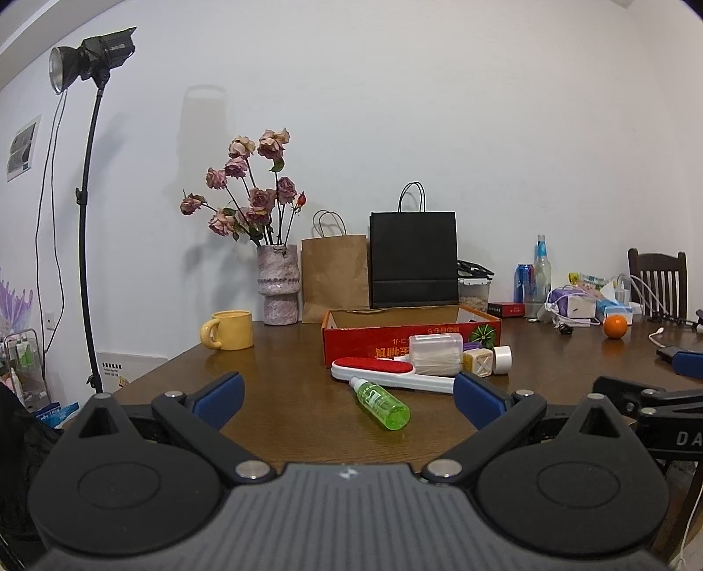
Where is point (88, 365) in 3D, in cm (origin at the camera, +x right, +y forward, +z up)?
(-121.4, 112.7, -33.4)

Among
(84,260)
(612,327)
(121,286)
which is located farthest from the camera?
(121,286)

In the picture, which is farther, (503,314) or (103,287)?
(103,287)

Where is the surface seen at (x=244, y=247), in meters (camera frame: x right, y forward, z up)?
(-0.359, 1.058, 0.153)

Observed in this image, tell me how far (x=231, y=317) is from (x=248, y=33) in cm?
116.3

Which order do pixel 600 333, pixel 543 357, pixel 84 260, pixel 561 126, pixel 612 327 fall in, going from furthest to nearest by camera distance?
pixel 561 126 > pixel 84 260 > pixel 600 333 > pixel 612 327 > pixel 543 357

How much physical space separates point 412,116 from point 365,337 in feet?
2.717

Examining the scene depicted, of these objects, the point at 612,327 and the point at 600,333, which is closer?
the point at 612,327

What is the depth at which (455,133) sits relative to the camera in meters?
0.986

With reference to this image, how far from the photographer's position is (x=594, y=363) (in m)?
0.465

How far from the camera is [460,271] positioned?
3.098 feet

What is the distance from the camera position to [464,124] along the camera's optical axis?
981 mm

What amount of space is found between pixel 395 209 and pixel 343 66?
0.578m

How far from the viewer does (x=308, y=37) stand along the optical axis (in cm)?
97.0

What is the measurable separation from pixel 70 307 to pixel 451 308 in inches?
62.22

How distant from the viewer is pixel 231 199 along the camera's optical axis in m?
1.037

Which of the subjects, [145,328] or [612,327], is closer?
[612,327]

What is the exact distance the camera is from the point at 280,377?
51.6cm

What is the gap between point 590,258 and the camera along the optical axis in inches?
39.14

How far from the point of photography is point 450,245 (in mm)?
915

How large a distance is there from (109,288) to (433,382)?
1.306 metres

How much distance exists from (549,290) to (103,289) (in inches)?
67.62

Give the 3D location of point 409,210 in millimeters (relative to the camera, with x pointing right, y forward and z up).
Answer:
(190, 1020, 265)
